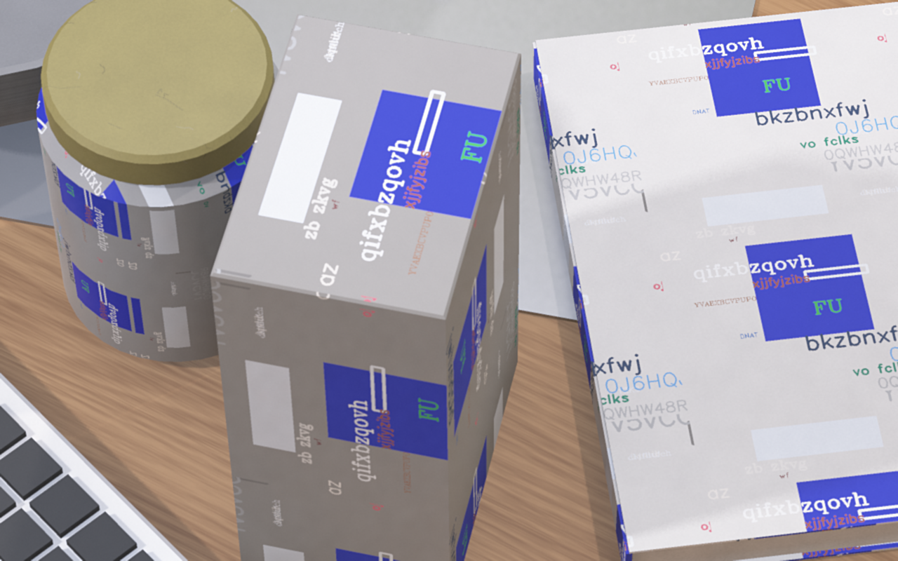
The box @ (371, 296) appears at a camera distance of 1.030 m.
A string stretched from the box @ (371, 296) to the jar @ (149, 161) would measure 0.125 m.
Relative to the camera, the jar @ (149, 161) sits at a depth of 1.124 m.
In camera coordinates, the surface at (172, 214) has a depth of 1.141 m.
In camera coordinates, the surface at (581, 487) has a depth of 1.187 m.
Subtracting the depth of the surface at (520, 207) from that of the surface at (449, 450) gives -0.166 m.
